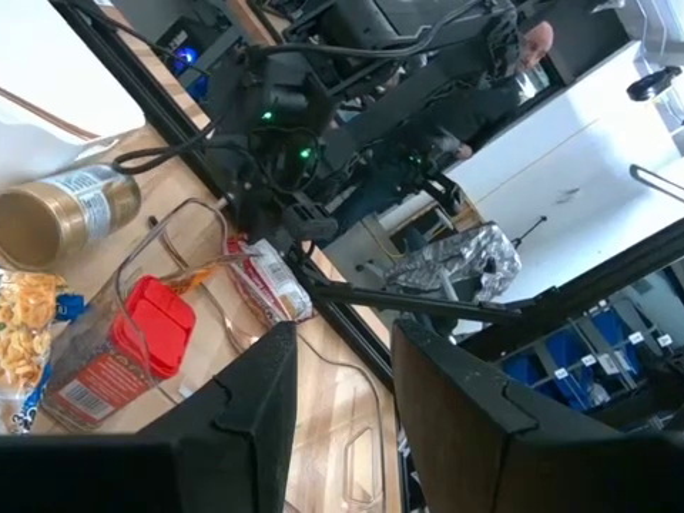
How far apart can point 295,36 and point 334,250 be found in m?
3.281

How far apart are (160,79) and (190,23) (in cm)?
185.0

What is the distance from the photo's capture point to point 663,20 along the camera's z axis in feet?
12.286

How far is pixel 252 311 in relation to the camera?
1.778 ft

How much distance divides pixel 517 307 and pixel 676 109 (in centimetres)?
432.1

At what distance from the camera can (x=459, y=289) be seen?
2607 mm

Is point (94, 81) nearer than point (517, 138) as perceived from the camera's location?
Yes

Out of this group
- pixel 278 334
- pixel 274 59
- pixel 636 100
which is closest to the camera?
pixel 278 334

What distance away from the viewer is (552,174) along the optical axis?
438.1cm

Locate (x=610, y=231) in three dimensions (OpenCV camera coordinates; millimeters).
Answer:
(2428, -225, 4341)

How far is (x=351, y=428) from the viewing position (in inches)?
22.86

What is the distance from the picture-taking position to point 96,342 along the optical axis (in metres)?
0.250

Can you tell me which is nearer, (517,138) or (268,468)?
(268,468)

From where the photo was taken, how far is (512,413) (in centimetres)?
6.5

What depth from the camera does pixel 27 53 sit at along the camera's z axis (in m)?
0.396

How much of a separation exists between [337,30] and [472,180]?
172.85 inches

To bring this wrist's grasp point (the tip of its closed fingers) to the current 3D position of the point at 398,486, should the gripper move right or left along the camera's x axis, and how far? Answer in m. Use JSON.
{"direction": "right", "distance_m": 0.069}

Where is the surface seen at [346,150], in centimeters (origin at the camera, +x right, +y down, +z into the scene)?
(0.5, -13.6, 59.4)

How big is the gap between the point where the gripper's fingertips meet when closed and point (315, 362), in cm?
50.6

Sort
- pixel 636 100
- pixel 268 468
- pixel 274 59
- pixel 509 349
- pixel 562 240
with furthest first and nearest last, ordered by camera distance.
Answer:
pixel 562 240, pixel 636 100, pixel 509 349, pixel 274 59, pixel 268 468

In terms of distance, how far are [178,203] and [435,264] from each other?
2.141 m

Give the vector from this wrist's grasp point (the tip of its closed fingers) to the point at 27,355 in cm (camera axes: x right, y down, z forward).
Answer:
(-15.9, 2.9, 10.7)

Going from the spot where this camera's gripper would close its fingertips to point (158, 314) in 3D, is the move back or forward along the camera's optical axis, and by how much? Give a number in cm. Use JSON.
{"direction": "forward", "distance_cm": 17.2}

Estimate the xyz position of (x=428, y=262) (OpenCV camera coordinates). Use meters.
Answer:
(0.476, 0.037, 2.620)

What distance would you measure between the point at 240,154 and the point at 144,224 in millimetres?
136

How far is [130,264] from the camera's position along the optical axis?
1.353ft

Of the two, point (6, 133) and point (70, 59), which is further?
point (70, 59)
